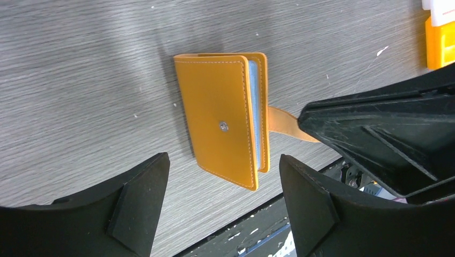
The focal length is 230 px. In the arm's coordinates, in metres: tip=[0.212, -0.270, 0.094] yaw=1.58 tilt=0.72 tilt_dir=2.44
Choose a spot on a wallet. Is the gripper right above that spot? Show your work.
Wallet: at (233, 119)
Where the gripper would land: (179, 123)
Error right in the image ≈ 0.019 m
Error up in the image ≈ 0.018 m
Image right, in the arm's axes = (cos(yaw), sin(yaw)) = (cos(1.58), sin(1.58)) = (-0.009, 1.000)
Image up, in the arm's axes = (-sin(yaw), cos(yaw)) = (-1.000, -0.009)
Move = error right × image right + error up × image up = 0.019 × (-0.009, 1.000) + 0.018 × (-1.000, -0.009) = (-0.018, 0.019) m
New position = tip + move = (0.212, -0.270) + (-0.018, 0.019) = (0.194, -0.251) m
Length of the move = √((-0.018)² + 0.019²) = 0.026 m
Lined up (within 0.02 m)? 0.026 ≥ 0.02, so no
